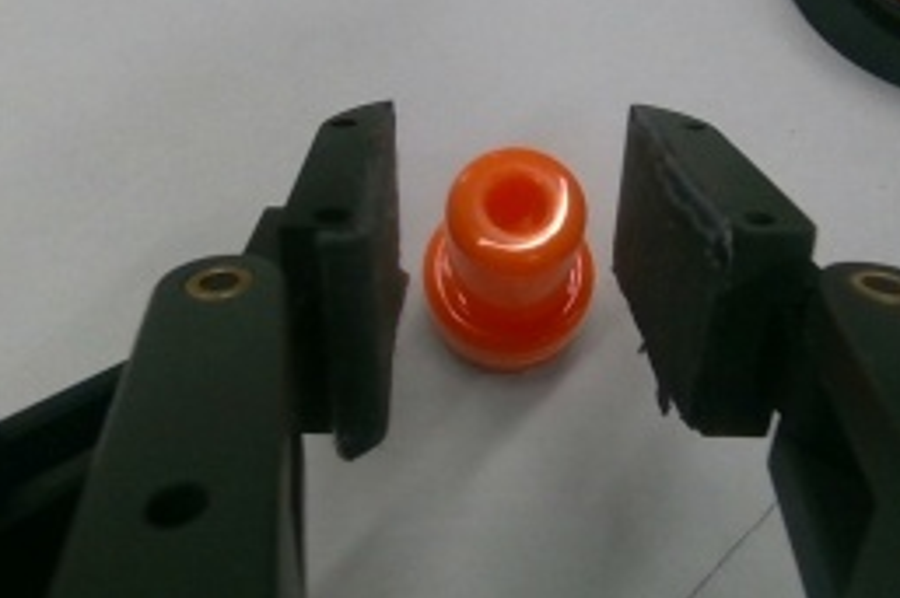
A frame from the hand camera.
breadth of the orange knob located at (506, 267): 2.4 cm
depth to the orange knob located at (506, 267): 9.3 cm
